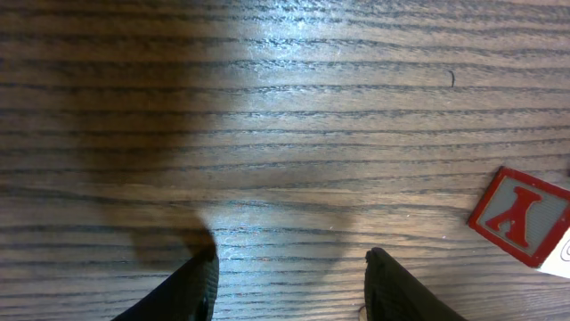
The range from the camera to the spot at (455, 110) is 10 cm.
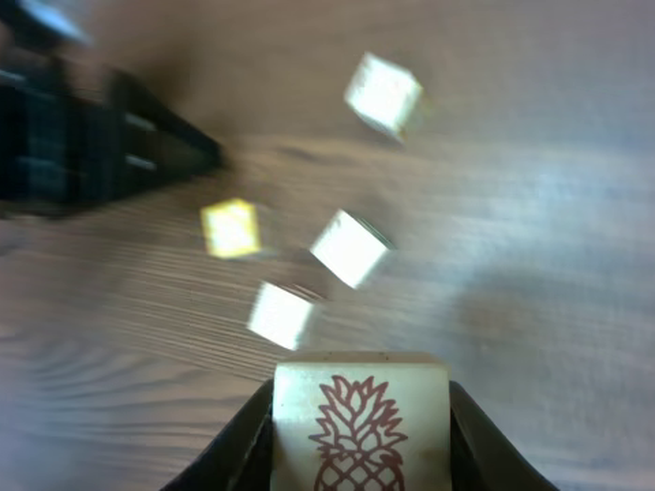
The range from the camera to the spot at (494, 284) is 24 cm.
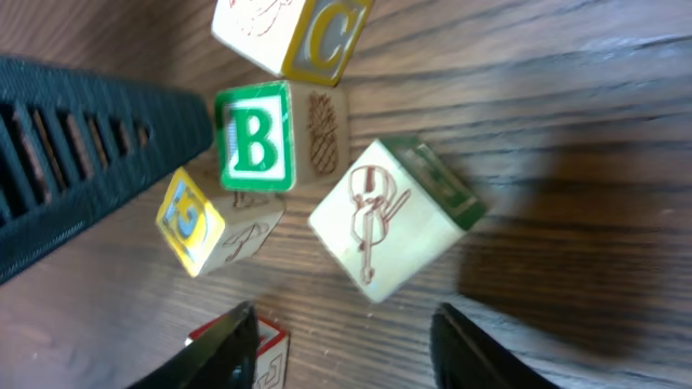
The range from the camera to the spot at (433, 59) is 10 cm.
